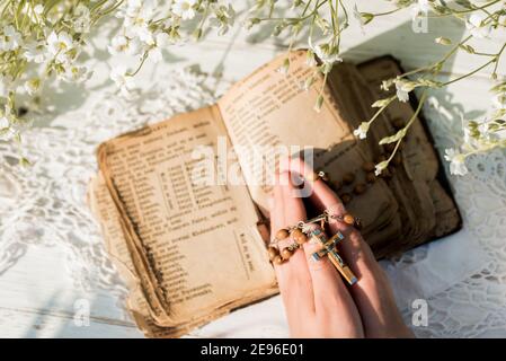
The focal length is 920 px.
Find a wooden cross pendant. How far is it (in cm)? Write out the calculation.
Location: (333, 254)
Edges: (316, 229), (354, 283)
Apparent span = √((354 - 316)² + (283 - 229)²) = 66 px
Actual span ≈ 4.6 cm
Depth = focal length · actual span / apparent span = 920 · 4.6 / 66 = 64.1 cm
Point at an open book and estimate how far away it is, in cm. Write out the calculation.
Location: (230, 220)
Edges: (108, 244), (423, 125)
Apparent span = √((423 - 108)² + (244 - 125)²) = 337 px
Actual span ≈ 24.8 cm
Depth = focal length · actual span / apparent span = 920 · 24.8 / 337 = 67.7 cm
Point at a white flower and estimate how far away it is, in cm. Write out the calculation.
Location: (325, 52)
Edges: (308, 42), (342, 61)
Apparent span = √((342 - 308)² + (61 - 42)²) = 39 px
Actual span ≈ 2.3 cm
Depth = focal length · actual span / apparent span = 920 · 2.3 / 39 = 54.3 cm
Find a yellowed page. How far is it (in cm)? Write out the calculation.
Location: (185, 220)
Edges: (147, 128), (221, 306)
Apparent span = √((221 - 147)² + (306 - 128)²) = 193 px
Actual span ≈ 14.3 cm
Depth = focal length · actual span / apparent span = 920 · 14.3 / 193 = 68.2 cm
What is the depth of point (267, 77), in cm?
66.2
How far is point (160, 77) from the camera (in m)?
0.725
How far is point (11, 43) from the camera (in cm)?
57.6
